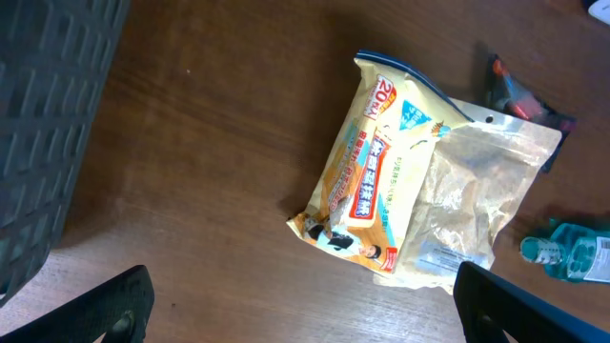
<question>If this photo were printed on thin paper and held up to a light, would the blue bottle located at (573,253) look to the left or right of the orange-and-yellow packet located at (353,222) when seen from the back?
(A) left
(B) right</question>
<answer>A</answer>
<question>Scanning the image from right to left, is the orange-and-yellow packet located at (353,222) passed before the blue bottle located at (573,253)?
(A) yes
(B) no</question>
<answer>B</answer>
